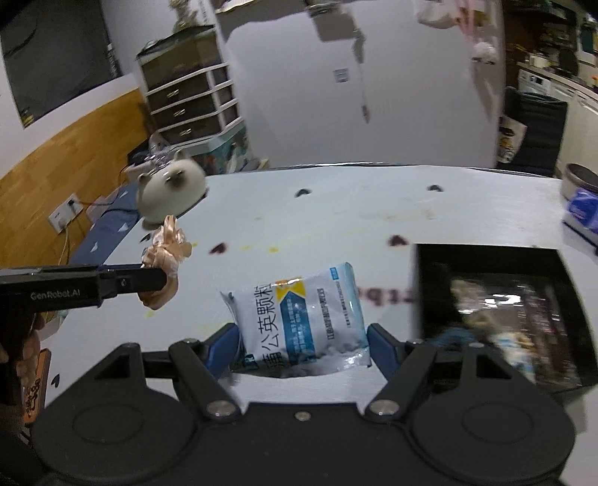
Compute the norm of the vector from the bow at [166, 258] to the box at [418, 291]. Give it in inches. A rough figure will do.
9in

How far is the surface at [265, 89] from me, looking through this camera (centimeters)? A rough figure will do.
104cm

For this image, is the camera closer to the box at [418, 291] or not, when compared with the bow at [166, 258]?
no

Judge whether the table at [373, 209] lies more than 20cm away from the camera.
yes

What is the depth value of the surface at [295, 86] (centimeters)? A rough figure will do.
101cm

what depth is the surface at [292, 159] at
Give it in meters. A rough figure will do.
1.25m

